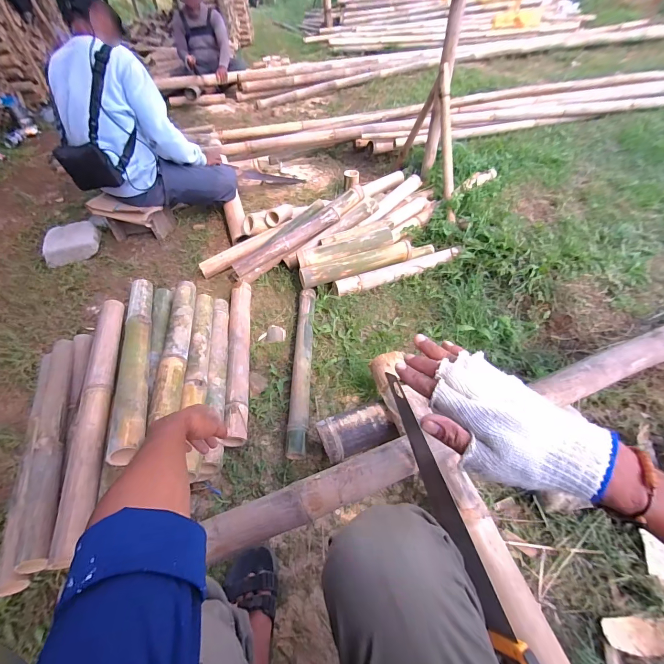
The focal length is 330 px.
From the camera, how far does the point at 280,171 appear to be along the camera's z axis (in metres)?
2.09

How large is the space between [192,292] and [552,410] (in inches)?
39.68

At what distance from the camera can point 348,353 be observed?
3.425ft

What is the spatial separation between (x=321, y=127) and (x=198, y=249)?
1.24 m

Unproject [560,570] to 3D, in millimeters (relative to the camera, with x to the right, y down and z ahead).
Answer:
(462, 482, 671)

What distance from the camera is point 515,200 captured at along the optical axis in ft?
4.86

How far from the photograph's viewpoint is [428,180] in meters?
1.71

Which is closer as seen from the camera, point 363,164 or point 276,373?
point 276,373

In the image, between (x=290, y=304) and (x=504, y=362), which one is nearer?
(x=504, y=362)

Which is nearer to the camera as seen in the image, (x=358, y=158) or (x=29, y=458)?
(x=29, y=458)

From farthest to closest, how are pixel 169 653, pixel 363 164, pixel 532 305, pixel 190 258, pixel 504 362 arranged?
pixel 363 164
pixel 190 258
pixel 532 305
pixel 504 362
pixel 169 653

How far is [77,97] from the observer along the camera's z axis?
48.37 inches

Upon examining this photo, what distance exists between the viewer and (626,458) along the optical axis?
0.881ft

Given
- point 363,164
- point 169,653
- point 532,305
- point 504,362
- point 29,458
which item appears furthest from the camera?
point 363,164

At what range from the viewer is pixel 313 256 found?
1.21 metres

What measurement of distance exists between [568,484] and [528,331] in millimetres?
880

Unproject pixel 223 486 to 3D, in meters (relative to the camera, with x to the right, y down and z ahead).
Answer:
(-0.270, 0.383, 0.825)

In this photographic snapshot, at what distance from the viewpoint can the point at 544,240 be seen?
1.26m

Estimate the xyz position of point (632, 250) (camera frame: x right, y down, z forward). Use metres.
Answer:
(1.081, -0.295, 1.195)

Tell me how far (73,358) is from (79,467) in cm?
47.6

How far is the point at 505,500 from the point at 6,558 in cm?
98.7

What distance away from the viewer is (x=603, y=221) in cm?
134.9

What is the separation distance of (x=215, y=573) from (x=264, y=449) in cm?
27.6
